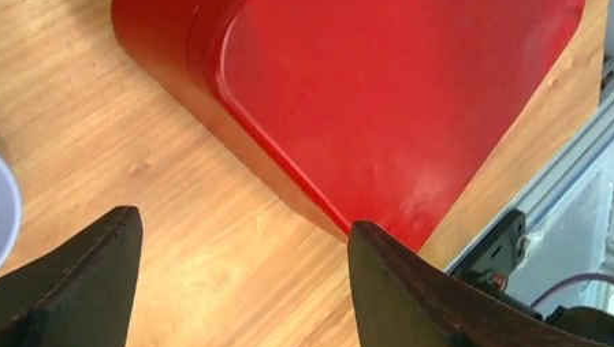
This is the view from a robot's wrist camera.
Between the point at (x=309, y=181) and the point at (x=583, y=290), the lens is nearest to the point at (x=309, y=181).
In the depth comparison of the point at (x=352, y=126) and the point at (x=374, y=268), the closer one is the point at (x=374, y=268).
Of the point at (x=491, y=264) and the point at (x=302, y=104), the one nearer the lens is the point at (x=302, y=104).
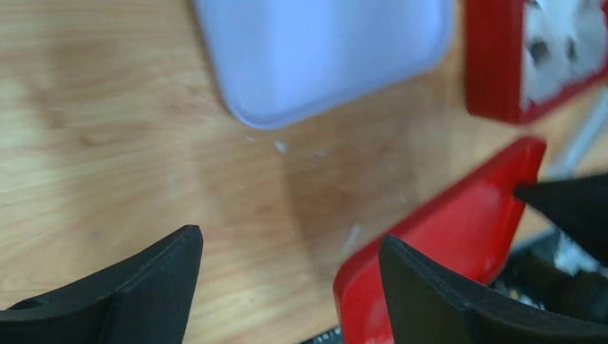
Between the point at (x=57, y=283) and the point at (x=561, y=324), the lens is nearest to the point at (x=561, y=324).
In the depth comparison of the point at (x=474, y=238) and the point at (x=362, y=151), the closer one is the point at (x=474, y=238).
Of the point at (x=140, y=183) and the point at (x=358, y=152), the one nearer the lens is the point at (x=140, y=183).
